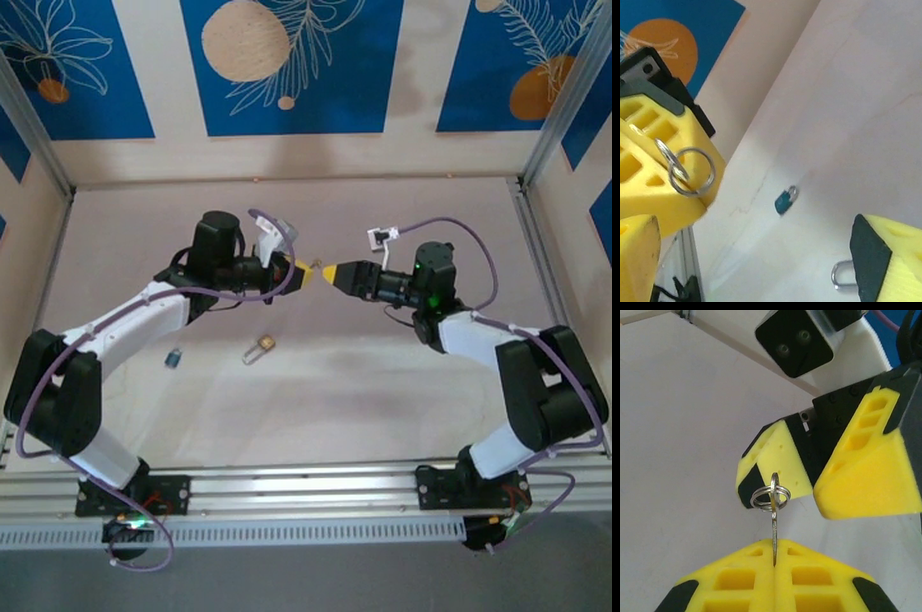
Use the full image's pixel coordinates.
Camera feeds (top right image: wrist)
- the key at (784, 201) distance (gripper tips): 36.4 centimetres
